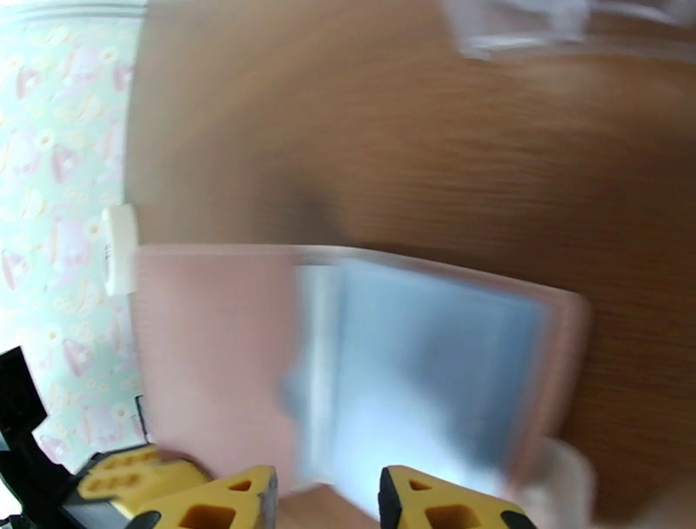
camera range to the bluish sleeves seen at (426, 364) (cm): 11.0
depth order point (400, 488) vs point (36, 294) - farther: point (36, 294)
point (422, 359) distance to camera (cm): 11.1
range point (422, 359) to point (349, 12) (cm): 13.8
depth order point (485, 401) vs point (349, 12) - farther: point (349, 12)
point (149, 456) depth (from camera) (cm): 12.7
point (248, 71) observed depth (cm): 17.5
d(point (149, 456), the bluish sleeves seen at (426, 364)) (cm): 12.0
